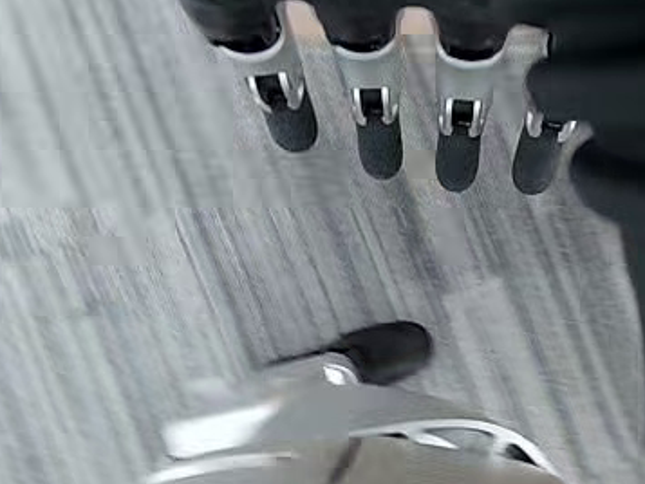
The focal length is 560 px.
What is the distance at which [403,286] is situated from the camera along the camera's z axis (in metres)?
0.57

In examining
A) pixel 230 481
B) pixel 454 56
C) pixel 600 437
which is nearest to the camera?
pixel 230 481

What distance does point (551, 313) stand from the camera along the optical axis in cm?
55.1

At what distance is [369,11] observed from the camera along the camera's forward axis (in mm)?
83

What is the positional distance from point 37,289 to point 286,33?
51.6 centimetres

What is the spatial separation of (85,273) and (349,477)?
54.4 centimetres

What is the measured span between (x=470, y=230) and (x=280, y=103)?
427mm

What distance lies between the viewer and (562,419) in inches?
20.82

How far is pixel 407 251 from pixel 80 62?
368 mm

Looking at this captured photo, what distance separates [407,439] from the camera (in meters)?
0.13

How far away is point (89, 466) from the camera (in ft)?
1.81

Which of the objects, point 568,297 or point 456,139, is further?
point 568,297

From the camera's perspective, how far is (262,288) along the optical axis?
58.0cm

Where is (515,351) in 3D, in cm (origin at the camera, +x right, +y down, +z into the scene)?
(19.6, 11.0, 54.6)

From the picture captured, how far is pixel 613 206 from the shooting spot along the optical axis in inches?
2.22

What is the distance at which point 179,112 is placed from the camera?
619mm

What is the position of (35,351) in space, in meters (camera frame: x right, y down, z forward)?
(-0.268, 0.107, 0.581)

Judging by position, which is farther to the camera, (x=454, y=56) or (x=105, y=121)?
(x=105, y=121)

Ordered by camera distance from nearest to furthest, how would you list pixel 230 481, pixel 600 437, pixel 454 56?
1. pixel 230 481
2. pixel 454 56
3. pixel 600 437

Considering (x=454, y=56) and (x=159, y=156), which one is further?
(x=159, y=156)

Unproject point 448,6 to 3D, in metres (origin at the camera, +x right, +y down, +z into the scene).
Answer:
(0.016, -0.029, 0.074)

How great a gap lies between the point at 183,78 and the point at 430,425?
21.54 inches

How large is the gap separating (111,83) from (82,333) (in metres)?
0.25
